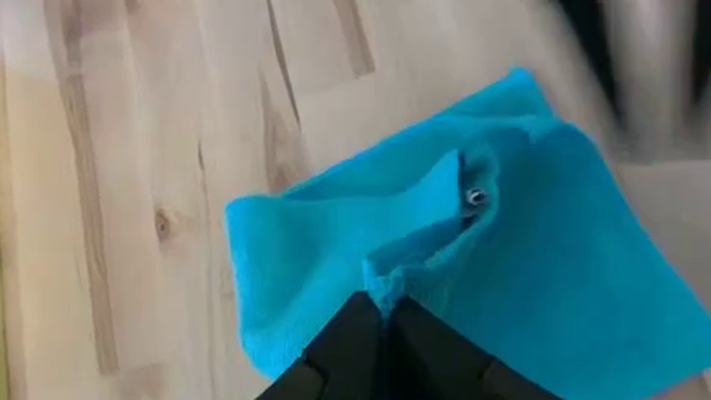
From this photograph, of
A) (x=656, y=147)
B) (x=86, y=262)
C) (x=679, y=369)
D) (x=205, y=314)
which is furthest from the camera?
(x=86, y=262)

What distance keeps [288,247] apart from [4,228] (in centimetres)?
18.4

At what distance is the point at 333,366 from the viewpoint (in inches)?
2.78

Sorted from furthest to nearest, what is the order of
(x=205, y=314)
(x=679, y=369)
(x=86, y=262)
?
(x=86, y=262)
(x=205, y=314)
(x=679, y=369)

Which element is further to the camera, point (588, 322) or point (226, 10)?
point (226, 10)

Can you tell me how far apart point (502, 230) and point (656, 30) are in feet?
0.376

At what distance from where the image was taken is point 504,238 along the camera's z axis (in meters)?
0.221

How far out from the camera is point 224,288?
252 mm

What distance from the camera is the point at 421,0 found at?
268 millimetres

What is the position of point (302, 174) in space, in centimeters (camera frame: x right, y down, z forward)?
(-2.6, -1.2, 25.8)

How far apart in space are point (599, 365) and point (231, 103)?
210 millimetres

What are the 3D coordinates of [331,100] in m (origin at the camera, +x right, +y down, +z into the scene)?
(-0.012, -0.050, 0.265)

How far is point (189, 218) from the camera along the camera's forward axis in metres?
0.266

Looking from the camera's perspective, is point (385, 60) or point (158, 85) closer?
point (385, 60)

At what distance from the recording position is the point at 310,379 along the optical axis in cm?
6.7

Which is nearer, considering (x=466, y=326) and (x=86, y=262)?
(x=466, y=326)

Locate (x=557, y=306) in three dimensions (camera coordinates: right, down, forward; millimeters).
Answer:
(80, 42, 210)

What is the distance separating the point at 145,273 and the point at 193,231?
0.110ft

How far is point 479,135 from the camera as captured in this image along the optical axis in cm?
23.1

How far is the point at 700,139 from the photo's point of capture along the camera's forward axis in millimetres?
224

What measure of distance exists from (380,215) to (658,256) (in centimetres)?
10.9

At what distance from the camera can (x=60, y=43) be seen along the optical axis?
31.4 cm

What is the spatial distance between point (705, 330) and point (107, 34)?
0.331 m
